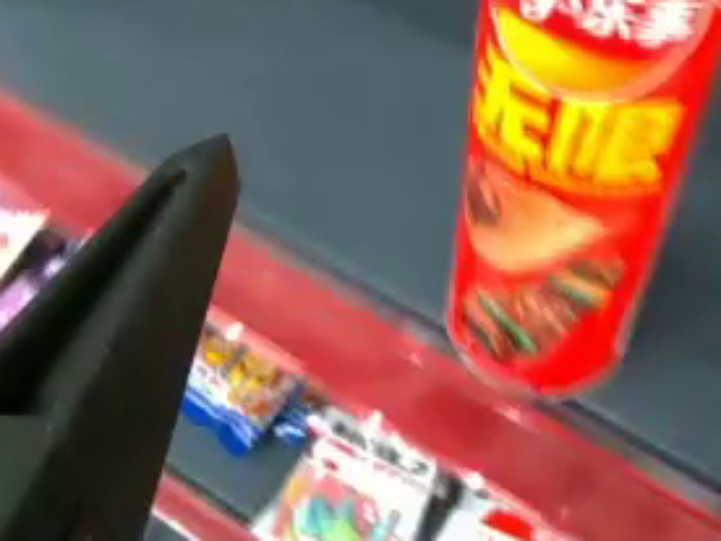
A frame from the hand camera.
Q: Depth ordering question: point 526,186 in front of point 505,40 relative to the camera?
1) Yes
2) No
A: 2) No
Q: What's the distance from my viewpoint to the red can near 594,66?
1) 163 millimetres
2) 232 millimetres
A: 1) 163 millimetres
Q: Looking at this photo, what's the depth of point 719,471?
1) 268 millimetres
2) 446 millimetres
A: 1) 268 millimetres
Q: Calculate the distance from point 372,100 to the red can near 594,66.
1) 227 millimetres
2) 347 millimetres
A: 1) 227 millimetres
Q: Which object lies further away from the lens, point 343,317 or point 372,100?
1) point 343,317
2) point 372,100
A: 2) point 372,100
